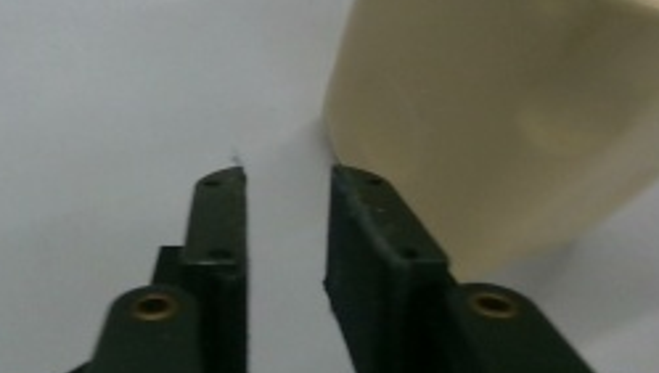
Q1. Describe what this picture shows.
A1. Two dark gripper fingers reach in from the bottom edge over a plain, pale surface. A smooth cream-coloured object with rounded sides fills much of the upper right. The image is somewhat blurry.

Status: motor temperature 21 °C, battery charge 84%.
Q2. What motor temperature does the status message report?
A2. The motor temperature is 21 °C.

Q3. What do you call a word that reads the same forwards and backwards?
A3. A palindrome

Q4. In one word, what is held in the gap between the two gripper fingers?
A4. Nothing

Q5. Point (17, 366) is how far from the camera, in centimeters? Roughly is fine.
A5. about 15cm

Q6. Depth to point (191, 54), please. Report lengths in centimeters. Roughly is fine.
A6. about 23cm

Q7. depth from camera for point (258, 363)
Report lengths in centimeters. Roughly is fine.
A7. about 17cm

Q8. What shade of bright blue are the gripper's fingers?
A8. They're black, not blue.

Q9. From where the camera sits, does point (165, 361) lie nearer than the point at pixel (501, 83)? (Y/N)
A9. Y

